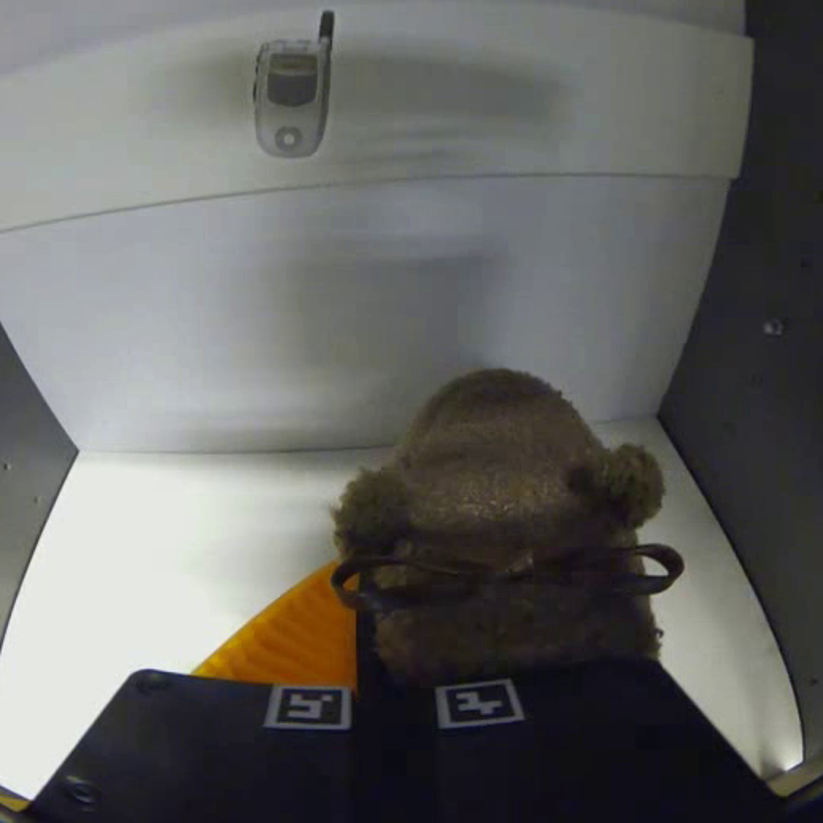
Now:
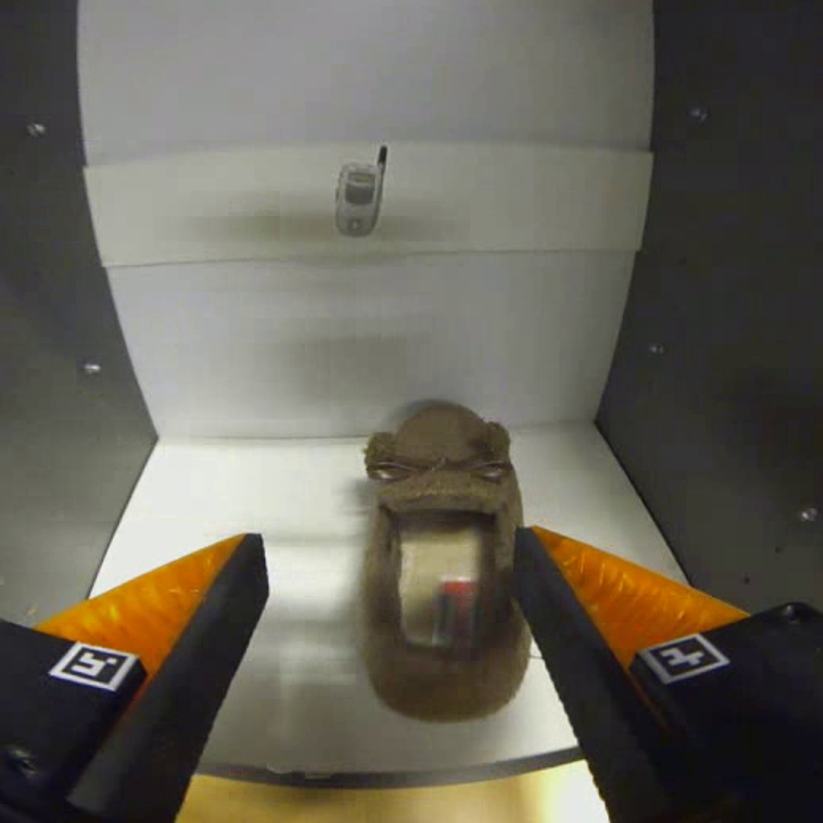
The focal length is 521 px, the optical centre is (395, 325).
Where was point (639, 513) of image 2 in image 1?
[722, 556]
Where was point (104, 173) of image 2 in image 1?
out of view
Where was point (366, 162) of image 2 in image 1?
[300, 38]
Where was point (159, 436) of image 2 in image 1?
[77, 451]
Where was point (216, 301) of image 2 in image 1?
[111, 271]
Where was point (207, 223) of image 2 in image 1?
[80, 159]
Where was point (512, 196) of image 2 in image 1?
[543, 84]
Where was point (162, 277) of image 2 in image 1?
[38, 243]
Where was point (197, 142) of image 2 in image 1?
[59, 46]
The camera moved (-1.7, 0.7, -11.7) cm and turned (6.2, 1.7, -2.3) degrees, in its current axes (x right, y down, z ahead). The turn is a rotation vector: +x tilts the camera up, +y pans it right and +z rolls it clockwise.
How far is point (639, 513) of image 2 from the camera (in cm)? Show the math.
In image 1: (722, 556)
Lens distortion: too large to triangulate
Depth by eye ≈ 30.0 cm
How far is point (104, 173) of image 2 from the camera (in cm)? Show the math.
In image 1: out of view, so can't triangulate
Depth by eye ≈ 26.9 cm
